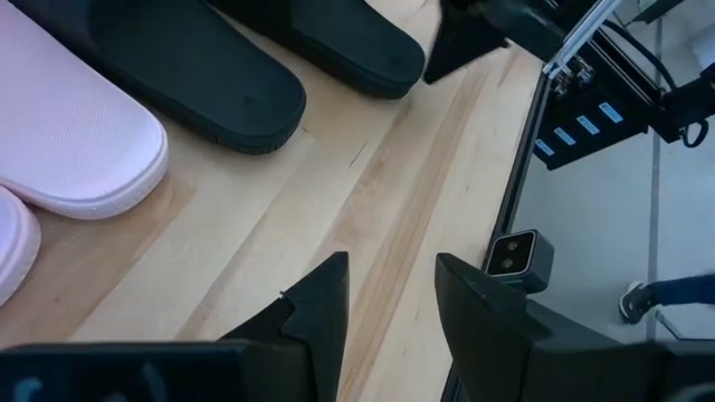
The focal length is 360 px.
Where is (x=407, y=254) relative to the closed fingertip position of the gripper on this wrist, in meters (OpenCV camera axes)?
(0.033, 0.027, 0.224)

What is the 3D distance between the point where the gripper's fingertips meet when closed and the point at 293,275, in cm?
19.2

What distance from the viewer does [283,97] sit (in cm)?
28.0

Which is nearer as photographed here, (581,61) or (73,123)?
(73,123)

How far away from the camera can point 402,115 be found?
1.216 feet

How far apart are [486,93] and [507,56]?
0.079m

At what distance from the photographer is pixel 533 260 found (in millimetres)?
284

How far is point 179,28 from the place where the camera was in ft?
0.869

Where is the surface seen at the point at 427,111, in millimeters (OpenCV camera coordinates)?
(71, -100, 386)

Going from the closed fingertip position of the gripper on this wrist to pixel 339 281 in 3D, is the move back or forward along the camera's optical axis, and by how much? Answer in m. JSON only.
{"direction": "back", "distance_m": 0.026}

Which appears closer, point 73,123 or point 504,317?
point 504,317

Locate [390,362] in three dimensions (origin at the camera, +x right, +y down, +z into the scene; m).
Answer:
(0.025, 0.134, 0.306)

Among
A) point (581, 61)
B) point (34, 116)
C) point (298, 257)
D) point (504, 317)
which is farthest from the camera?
point (581, 61)

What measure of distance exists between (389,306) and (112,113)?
0.249m

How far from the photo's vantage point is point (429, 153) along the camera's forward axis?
1.224ft

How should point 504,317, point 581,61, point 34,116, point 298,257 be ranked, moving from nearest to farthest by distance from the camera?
point 504,317 → point 34,116 → point 298,257 → point 581,61

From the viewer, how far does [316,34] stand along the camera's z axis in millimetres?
303

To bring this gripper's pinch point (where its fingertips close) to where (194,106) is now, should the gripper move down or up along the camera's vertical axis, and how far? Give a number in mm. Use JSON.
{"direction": "up", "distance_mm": 86}

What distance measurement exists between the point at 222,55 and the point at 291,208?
128 mm

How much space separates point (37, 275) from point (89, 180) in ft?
0.209

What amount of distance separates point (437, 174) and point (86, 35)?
0.991 feet

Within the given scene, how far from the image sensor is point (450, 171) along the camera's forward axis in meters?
0.381

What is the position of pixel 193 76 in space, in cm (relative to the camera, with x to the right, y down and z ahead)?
(-11.9, -9.1, 25.6)

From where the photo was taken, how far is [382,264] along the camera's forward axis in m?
0.320

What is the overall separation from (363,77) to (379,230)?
138 mm

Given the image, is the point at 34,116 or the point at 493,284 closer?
the point at 493,284

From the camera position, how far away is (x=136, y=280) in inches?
9.07
